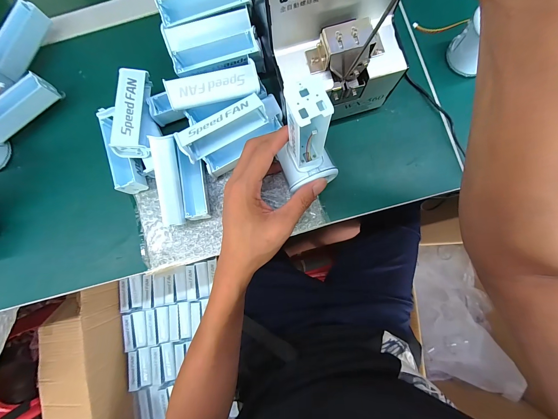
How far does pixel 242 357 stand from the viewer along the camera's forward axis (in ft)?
1.384

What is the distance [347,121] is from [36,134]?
418mm

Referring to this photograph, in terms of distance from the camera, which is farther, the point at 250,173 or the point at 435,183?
the point at 435,183

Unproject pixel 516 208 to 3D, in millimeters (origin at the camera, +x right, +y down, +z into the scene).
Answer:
(165, -1, 175)

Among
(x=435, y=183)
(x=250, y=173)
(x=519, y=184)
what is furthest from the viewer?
(x=435, y=183)

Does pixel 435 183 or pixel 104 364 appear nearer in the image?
pixel 435 183

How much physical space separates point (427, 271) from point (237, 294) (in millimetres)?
896

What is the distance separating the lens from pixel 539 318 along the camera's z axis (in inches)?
7.75

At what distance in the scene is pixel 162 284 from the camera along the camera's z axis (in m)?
0.746

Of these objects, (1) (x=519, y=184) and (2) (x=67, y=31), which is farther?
(2) (x=67, y=31)

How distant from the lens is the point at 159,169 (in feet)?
0.895

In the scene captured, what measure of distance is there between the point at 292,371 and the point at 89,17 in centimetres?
61.3

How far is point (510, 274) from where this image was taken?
21.8 cm

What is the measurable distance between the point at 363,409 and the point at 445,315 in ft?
2.668

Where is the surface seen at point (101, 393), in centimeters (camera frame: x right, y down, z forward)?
(-44.4, 46.2, 63.2)

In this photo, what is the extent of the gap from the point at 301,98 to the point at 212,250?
0.694 feet

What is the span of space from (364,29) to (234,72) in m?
0.136

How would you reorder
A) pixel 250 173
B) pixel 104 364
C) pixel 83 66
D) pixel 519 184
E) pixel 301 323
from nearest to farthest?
pixel 519 184, pixel 250 173, pixel 83 66, pixel 301 323, pixel 104 364

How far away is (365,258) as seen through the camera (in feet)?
1.783

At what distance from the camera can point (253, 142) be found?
261mm

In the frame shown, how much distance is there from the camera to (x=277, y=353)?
0.403 meters

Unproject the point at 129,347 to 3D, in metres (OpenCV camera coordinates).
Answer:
(-0.431, 0.398, 0.729)

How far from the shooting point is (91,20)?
0.391 meters
